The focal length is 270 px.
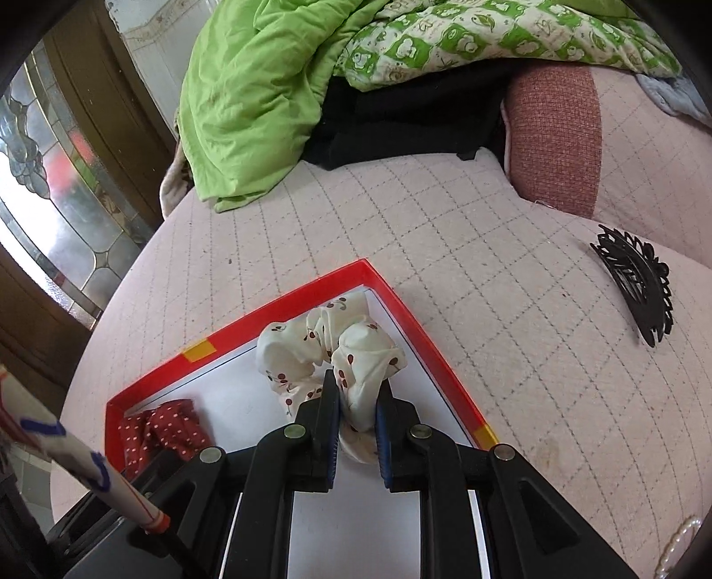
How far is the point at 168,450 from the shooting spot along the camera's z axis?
0.121 metres

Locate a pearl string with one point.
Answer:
[681,535]

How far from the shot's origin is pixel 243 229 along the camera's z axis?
278mm

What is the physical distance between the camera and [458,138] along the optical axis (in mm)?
263

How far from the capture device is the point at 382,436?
7.9 centimetres

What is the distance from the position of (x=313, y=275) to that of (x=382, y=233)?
0.066 meters

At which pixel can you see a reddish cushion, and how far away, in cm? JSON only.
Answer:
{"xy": [552, 134], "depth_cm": 18.4}

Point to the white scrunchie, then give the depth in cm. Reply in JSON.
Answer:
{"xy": [312, 348], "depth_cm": 12.5}

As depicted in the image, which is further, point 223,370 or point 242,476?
point 223,370

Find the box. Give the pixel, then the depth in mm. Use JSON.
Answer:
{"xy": [289, 307], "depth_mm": 179}

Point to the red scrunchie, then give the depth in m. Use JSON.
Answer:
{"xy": [156, 428], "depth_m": 0.129}

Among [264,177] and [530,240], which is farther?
[264,177]

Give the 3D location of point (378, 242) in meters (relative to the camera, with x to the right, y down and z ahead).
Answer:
(0.022, -0.053, 0.218)

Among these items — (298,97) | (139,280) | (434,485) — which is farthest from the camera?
(139,280)

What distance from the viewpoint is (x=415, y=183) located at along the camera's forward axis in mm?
245

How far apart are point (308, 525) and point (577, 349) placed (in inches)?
7.80

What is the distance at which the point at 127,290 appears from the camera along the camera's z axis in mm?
308

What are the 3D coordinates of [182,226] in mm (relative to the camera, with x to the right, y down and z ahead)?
(-246, -117, 332)

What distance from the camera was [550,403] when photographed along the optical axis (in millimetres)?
125

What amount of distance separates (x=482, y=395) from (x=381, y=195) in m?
0.194

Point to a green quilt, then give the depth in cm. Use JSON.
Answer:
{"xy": [249, 103], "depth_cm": 22.5}

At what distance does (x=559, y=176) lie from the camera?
20.6 centimetres

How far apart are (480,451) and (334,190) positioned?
262mm
